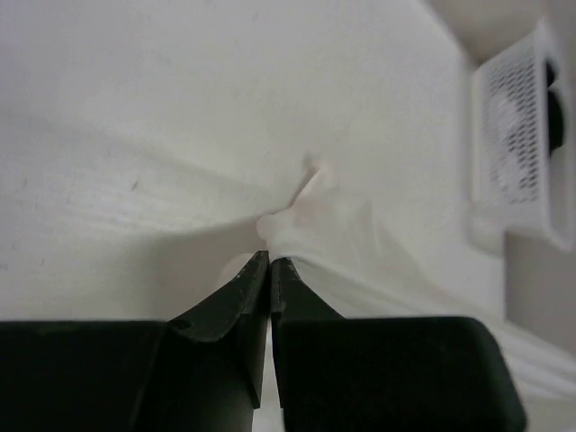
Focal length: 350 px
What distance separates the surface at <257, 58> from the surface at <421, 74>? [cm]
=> They're about 29.9 centimetres apart.
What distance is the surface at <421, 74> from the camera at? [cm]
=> Roughly 48.0 centimetres.
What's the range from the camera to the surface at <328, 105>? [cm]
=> About 33.9 centimetres.
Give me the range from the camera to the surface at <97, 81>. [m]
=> Maybe 0.201 metres.
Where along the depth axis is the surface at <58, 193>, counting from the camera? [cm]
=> Somewhere near 18.5 centimetres.
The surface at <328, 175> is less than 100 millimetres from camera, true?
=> no
